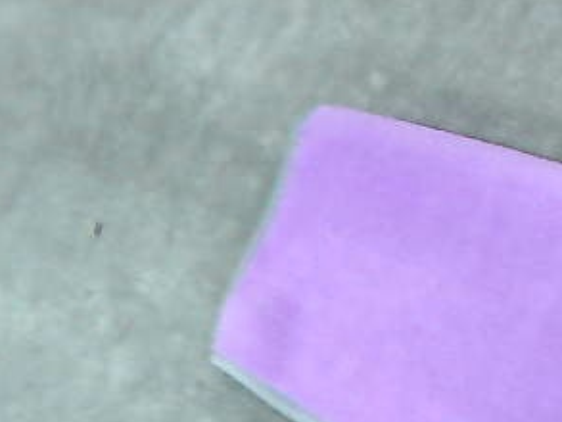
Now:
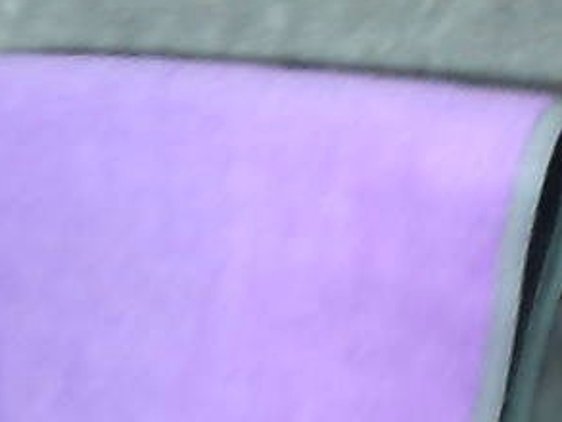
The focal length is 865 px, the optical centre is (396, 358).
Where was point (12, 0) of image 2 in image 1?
[379, 77]
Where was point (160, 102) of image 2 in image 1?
[510, 180]
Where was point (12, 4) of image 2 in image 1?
[378, 80]
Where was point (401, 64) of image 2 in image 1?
out of view
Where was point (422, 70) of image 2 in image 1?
out of view
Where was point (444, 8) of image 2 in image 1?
out of view
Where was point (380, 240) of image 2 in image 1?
out of view
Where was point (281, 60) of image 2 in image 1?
out of view
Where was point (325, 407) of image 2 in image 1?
out of view
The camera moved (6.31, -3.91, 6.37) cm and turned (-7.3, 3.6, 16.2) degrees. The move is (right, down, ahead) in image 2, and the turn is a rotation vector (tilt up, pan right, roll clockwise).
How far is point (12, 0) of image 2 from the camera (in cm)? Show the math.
Match in image 1: (379, 77)
Lens distortion: small
Corrected for the turn = (379, 77) rotated by (7.3, -3.6, -16.2) degrees = (224, -26)
Disparity in x = 224 - 12 = 212 px
Pixels from centre = 224 - 396 = -172 px
Depth = (focal length · move right - pixels from centre · move ahead) / disparity = (865 · 6.31 - (-172) · 6.37) / 212 = (5458.15 - (-1095.64)) / 212 = 6553.79 / 212 = 30.9 cm
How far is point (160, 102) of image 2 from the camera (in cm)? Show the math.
Match in image 1: (510, 180)
Lens distortion: small
Corrected for the turn = (510, 180) rotated by (7.3, -3.6, -16.2) degrees = (387, 46)
Disparity in x = 387 - 160 = 227 px
Pixels from centre = 387 - 396 = -9 px
Depth = (focal length · move right - pixels from centre · move ahead) / disparity = (865 · 6.31 - (-9) · 6.37) / 227 = (5458.15 - (-57.33)) / 227 = 5515.48 / 227 = 24.3 cm
